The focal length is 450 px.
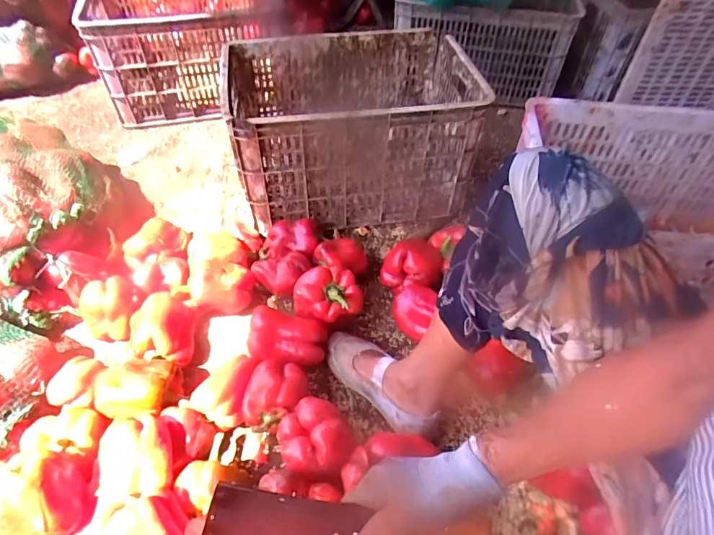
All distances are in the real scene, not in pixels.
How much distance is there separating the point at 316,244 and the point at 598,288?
0.585 metres

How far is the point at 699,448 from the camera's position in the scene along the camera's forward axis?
0.987 feet

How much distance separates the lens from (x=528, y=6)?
49.98 inches

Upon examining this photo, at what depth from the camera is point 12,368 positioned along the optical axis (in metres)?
0.663

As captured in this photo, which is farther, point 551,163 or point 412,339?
point 412,339

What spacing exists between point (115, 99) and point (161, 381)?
944 millimetres

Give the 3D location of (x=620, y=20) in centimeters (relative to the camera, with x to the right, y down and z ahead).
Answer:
(72.8, -68.2, 123.8)

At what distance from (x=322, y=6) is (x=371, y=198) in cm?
113.9

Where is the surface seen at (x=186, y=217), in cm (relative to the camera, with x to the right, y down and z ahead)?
(-40.5, -11.9, 106.6)

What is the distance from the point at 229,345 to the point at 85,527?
357 millimetres

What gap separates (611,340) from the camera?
1.388ft

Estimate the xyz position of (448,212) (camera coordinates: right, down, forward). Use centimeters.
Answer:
(22.0, -13.3, 108.3)

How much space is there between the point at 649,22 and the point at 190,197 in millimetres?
1279

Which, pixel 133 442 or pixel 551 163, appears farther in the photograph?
pixel 133 442

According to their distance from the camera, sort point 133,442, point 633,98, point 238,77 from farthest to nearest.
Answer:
point 633,98
point 238,77
point 133,442

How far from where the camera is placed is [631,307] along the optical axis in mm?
418

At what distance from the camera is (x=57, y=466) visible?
533mm

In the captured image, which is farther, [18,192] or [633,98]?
[633,98]

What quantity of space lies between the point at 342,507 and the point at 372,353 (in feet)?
1.179

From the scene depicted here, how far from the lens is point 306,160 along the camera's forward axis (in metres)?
0.906

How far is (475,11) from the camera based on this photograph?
123.6cm

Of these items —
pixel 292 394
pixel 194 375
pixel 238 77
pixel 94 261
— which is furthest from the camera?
pixel 238 77

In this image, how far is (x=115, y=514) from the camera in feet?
1.762
